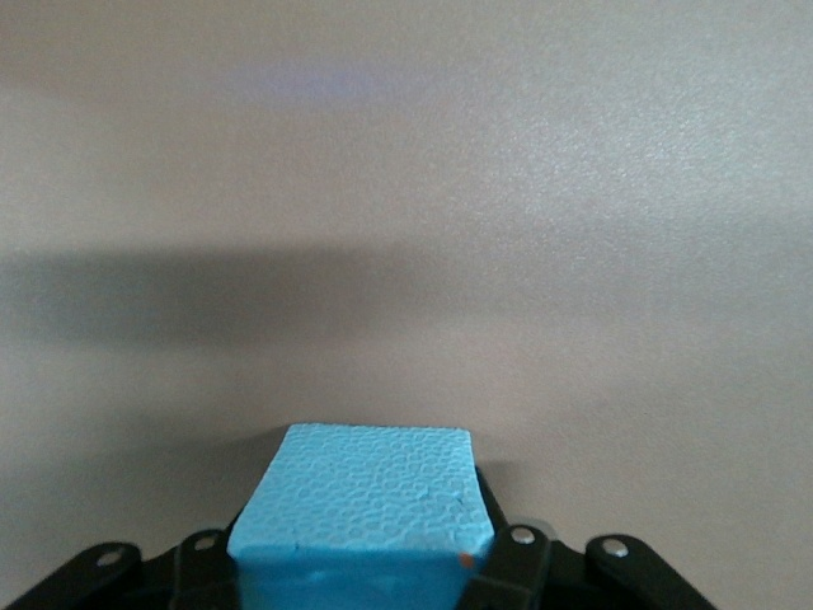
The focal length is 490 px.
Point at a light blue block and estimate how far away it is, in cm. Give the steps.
Location: (362, 517)
Edges: (240, 517), (487, 517)
Apparent size = 487 − 240 = 247 px
Physical size ≈ 5.9 cm
Distance = focal length × physical size ÷ apparent size = 490 × 5.9 ÷ 247 = 11.7 cm
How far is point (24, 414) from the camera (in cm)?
16.1
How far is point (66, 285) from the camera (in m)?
0.154
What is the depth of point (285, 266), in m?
0.152
